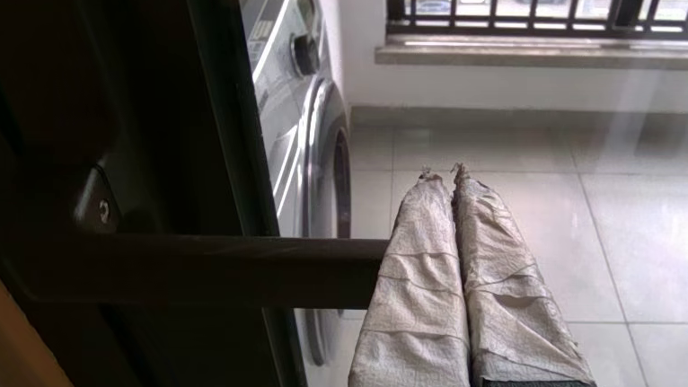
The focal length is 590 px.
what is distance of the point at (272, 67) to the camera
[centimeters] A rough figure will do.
70 cm, roughly.
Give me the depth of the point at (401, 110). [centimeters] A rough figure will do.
The camera is 203 cm from the point at (401, 110).
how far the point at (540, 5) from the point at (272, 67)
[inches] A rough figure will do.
They're about 61 in apart.
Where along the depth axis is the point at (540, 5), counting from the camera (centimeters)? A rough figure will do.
About 196 cm from the camera.
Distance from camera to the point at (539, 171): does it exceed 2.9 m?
No.
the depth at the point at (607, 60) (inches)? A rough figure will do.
Around 72 in.
